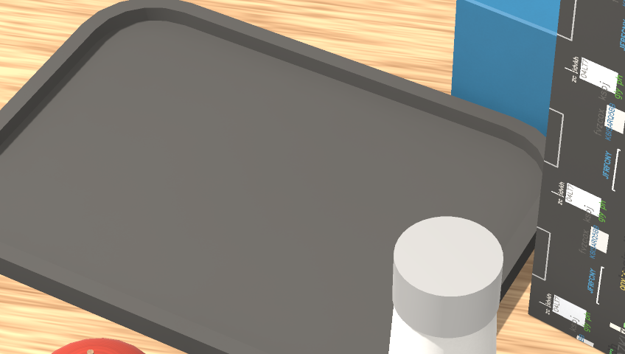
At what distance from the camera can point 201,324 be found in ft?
2.792

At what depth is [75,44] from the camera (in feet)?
3.159

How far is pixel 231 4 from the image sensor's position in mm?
1000

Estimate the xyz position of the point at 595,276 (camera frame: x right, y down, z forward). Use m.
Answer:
(0.112, 0.039, 0.817)

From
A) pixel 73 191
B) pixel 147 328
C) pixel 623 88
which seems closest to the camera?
pixel 623 88

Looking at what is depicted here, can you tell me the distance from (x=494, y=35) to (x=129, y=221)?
0.179 m

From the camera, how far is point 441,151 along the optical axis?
923 mm

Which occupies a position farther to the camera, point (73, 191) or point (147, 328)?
point (73, 191)

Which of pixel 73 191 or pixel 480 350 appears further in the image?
pixel 73 191

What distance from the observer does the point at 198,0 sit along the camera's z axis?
1.002 meters

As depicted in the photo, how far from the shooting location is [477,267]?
1.849 feet

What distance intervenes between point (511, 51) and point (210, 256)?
160mm

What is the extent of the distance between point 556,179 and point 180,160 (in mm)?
196

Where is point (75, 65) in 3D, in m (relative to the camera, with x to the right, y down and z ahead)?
(-0.110, -0.052, 0.965)

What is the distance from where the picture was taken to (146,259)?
2.878 ft

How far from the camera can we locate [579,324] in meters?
0.841

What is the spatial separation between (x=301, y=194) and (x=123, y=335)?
0.107 meters

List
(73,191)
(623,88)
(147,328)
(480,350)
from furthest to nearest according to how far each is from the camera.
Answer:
1. (73,191)
2. (147,328)
3. (623,88)
4. (480,350)

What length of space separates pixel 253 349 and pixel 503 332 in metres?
0.105

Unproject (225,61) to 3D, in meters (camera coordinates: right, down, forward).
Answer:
(-0.041, -0.054, 0.966)

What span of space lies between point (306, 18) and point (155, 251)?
6.60 inches

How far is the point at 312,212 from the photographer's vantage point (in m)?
0.897
